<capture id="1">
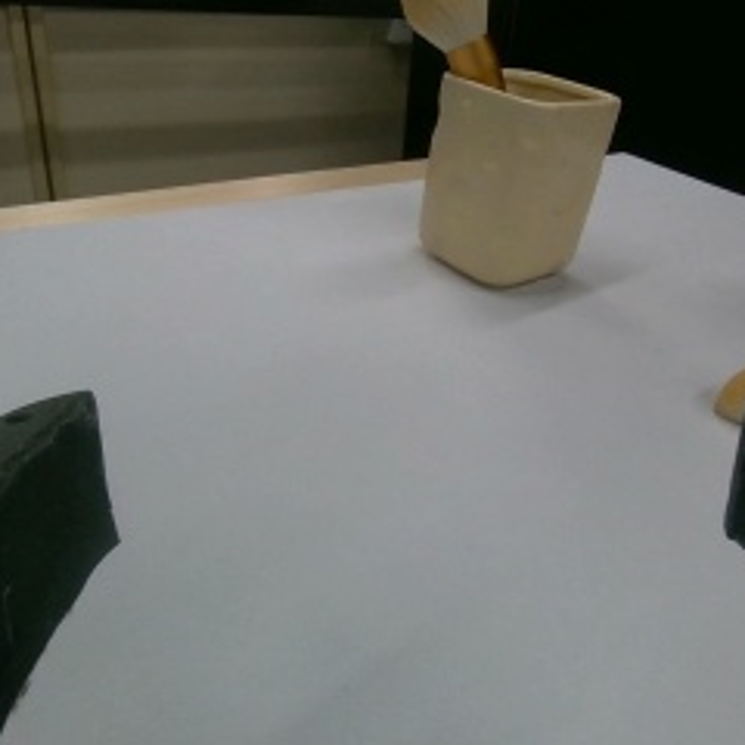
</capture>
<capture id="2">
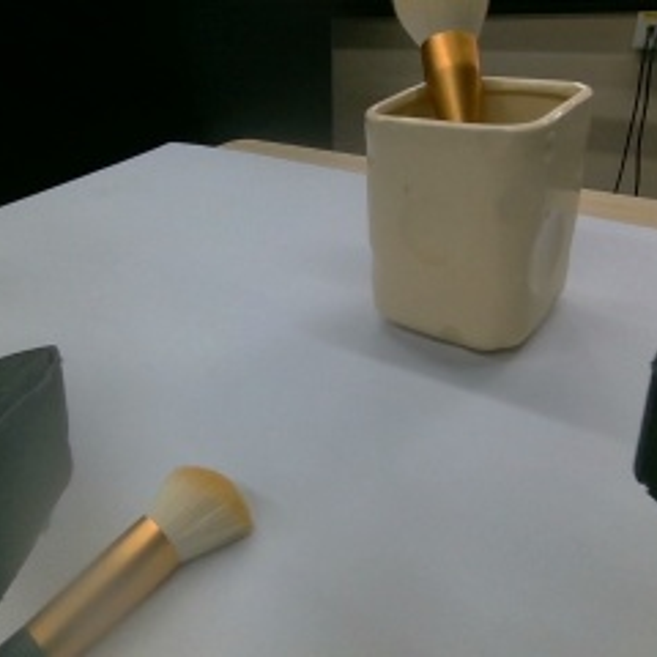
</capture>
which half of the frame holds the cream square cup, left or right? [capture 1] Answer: right
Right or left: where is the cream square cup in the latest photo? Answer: right
